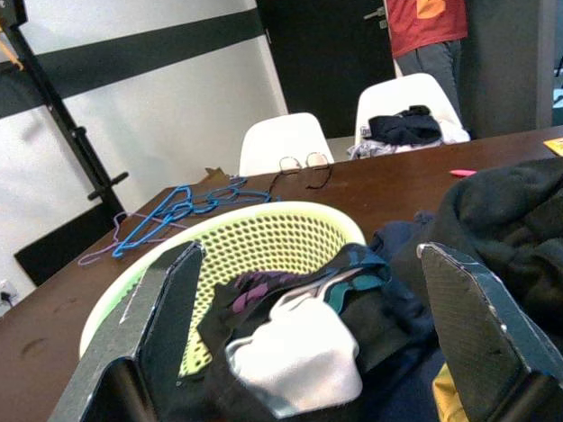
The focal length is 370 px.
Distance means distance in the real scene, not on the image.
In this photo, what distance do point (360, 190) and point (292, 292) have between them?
403 millimetres

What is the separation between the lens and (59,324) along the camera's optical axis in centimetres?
57.3

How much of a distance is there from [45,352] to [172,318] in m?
0.56

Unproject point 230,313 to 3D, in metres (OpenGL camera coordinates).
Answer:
(-0.059, -0.117, -0.422)

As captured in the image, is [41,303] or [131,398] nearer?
[131,398]

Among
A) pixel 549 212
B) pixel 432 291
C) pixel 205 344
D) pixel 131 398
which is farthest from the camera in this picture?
pixel 205 344

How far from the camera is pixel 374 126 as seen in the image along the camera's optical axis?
107.0 cm

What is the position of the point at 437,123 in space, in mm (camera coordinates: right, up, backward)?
(422, 237, -992)

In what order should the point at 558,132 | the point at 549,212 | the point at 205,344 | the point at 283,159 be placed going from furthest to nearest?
the point at 283,159 > the point at 558,132 > the point at 205,344 > the point at 549,212

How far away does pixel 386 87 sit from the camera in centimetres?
118.6

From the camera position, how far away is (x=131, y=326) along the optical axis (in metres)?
0.07

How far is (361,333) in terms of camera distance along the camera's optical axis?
25.7cm

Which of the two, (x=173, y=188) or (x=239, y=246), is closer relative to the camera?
(x=239, y=246)

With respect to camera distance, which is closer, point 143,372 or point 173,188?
point 143,372

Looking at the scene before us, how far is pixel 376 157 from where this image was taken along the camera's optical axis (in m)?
0.78

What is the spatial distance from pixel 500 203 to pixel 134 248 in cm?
68.5

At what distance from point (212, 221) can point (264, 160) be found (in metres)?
0.54

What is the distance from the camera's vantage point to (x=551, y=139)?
0.59 m

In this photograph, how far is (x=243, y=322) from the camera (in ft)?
0.96

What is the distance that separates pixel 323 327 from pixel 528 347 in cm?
19.5

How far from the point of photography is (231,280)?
50.2cm

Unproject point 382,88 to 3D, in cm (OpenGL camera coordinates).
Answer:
(32.7, 39.7, -118.8)

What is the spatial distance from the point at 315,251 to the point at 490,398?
383mm
